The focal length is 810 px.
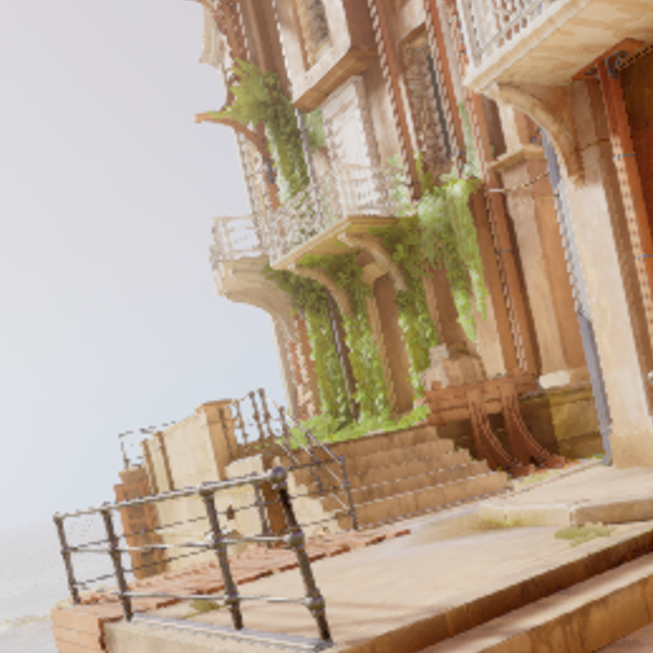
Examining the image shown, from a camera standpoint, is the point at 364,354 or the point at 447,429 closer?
the point at 447,429

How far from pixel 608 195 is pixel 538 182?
647 centimetres

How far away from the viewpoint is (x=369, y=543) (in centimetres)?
831

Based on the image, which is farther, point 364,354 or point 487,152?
point 364,354

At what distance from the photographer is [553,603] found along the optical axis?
4.59 m

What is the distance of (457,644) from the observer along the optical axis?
4213 millimetres

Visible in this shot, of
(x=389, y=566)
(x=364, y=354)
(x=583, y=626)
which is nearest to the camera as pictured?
(x=583, y=626)

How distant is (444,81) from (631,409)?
10131 mm

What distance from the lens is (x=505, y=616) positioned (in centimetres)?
457

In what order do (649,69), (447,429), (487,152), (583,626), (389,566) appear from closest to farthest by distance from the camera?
(583,626) < (389,566) < (649,69) < (447,429) < (487,152)

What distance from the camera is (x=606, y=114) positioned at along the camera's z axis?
861 centimetres

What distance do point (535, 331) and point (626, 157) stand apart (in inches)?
293

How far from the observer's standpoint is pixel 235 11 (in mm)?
24088

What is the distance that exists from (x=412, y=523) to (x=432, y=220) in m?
8.86

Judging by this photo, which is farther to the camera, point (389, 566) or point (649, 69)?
point (649, 69)

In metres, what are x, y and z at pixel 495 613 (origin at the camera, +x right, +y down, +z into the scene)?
(1.02, 1.74, 4.58)

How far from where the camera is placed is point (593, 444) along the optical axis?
46.4ft

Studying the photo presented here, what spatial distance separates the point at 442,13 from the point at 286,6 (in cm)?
534

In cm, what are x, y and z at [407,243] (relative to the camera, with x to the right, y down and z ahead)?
(189, -172, 1811)

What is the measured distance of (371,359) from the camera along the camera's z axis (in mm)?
19890

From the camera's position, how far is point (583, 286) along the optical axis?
9.36 meters

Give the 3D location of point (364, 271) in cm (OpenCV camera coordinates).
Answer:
(106, -122, 2006)

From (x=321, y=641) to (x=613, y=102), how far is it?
6671 mm
